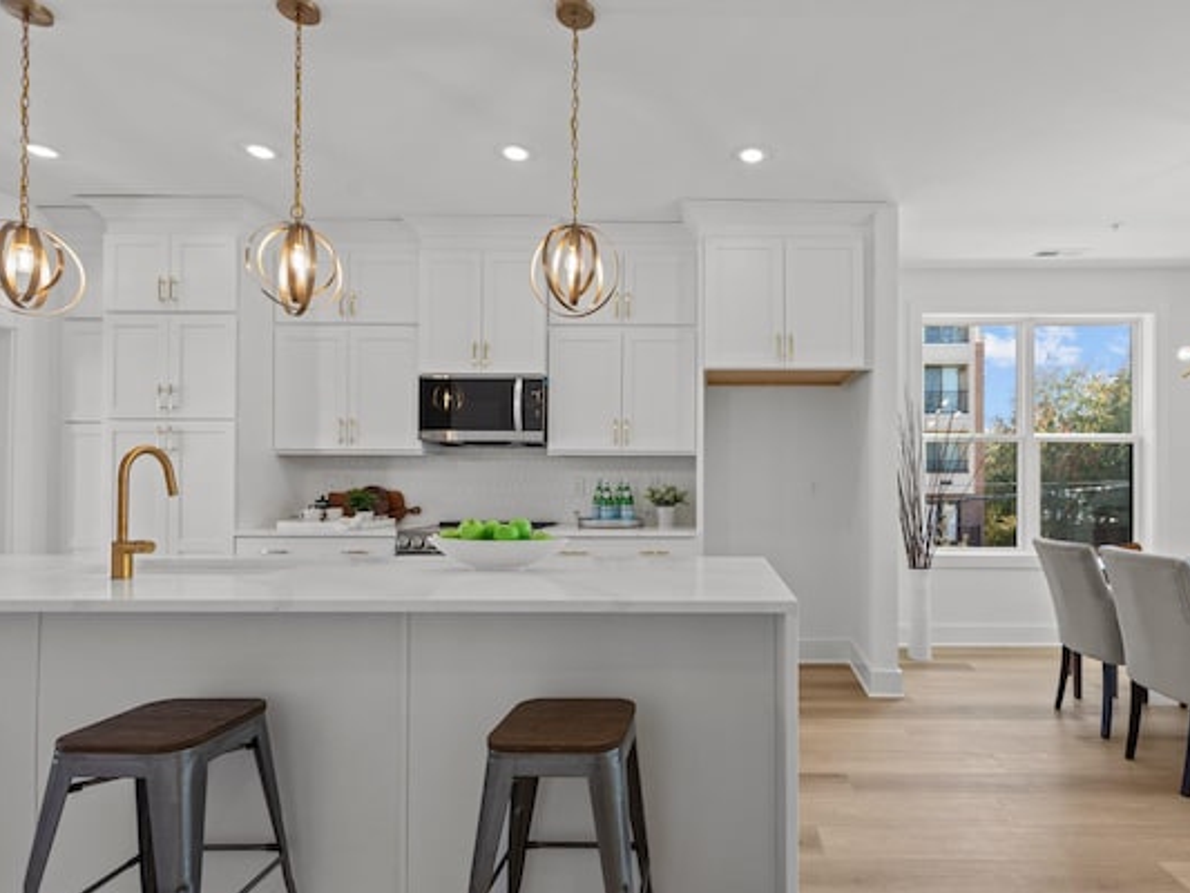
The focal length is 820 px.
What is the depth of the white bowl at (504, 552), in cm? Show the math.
Edges: (432, 541), (562, 544)
Physical size ≈ 37.6 cm
Size in the image = √((562 - 432)² + (544 - 541)²) = 130 px
Distance = focal length × physical size / size in the image = 820 × 37.6 / 130 = 237.2 cm
